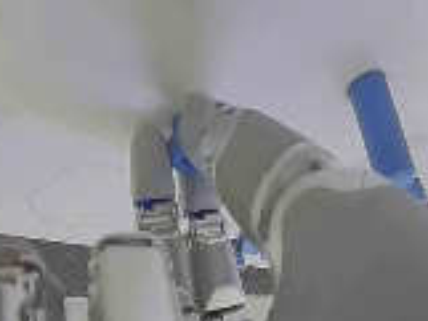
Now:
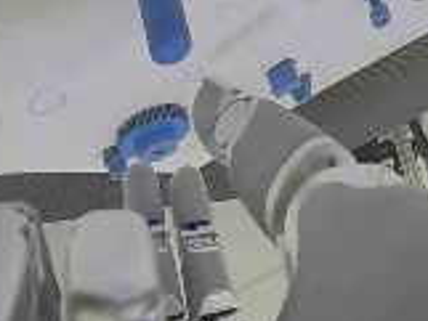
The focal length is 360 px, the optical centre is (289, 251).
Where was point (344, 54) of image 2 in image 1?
out of view
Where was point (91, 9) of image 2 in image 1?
[287, 115]
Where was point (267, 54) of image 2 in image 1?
hidden
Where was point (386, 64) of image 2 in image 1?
out of view
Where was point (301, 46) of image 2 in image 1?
out of view
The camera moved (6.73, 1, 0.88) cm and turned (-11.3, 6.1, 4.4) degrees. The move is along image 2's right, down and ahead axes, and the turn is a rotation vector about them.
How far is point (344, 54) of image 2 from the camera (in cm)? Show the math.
Same point in image 1: out of view, so can't triangulate
Depth by eye ≈ 27.9 cm
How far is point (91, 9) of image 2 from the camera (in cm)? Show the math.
Same point in image 1: (287, 115)
Lens distortion: too large to triangulate
Depth by eye ≈ 13.4 cm
